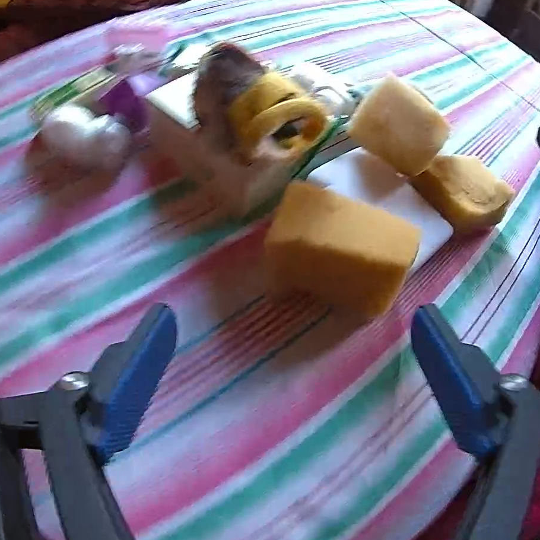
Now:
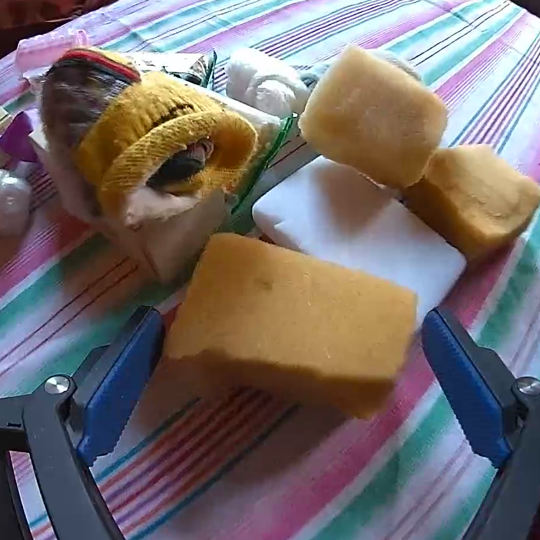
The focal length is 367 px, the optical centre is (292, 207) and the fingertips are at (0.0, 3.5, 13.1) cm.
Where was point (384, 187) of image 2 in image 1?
[400, 175]
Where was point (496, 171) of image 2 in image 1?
[481, 173]
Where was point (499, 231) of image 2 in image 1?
[478, 211]
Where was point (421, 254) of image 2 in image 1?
[422, 219]
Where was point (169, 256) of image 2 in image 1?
[253, 195]
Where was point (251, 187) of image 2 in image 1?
[307, 162]
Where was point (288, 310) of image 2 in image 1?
[346, 224]
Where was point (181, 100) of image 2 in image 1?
[293, 90]
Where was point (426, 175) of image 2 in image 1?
[429, 169]
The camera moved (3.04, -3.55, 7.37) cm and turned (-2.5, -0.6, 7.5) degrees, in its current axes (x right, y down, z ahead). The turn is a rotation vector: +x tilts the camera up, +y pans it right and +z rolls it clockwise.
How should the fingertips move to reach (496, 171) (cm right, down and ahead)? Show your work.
Same point in image 1: (481, 173)
Lens distortion: too large to triangulate
Depth by eye ≈ 17.7 cm
Right of the camera ≈ 11.1 cm
Down from the camera ≈ -2.0 cm
From the fingertips = (right, down, depth) - fingertips = (11.1, -2.0, 17.7) - (0.0, 3.5, 13.1) = (11.1, -5.5, 4.6) cm
Between the fingers? no
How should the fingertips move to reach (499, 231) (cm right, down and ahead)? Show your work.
Same point in image 1: (478, 211)
Lens distortion: too large to triangulate
Depth by eye ≈ 15.5 cm
Right of the camera ≈ 9.9 cm
Down from the camera ≈ 1.2 cm
From the fingertips = (right, down, depth) - fingertips = (9.9, 1.2, 15.5) - (0.0, 3.5, 13.1) = (9.9, -2.3, 2.4) cm
Between the fingers? no
